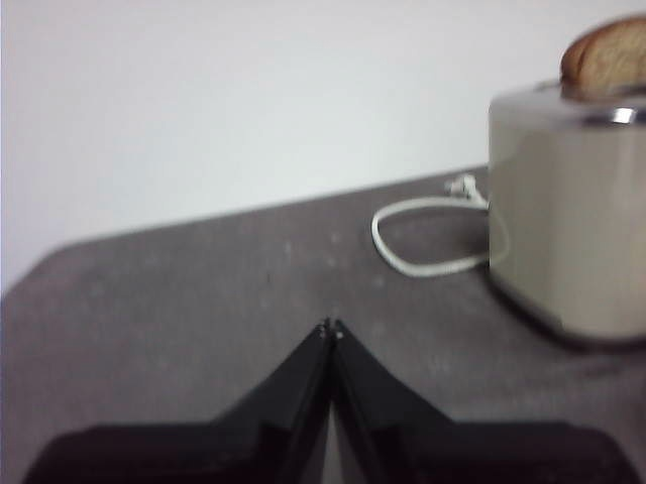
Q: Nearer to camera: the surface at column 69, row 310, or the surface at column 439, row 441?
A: surface at column 439, row 441
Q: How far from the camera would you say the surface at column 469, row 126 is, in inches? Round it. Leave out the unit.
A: 32
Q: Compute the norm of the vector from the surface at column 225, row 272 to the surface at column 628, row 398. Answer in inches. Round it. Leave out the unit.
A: 17
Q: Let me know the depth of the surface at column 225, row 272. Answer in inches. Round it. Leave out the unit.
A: 22
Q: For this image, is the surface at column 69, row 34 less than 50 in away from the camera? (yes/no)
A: Yes
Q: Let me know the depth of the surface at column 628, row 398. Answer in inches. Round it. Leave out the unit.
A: 12
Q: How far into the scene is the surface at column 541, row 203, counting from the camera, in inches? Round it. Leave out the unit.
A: 13
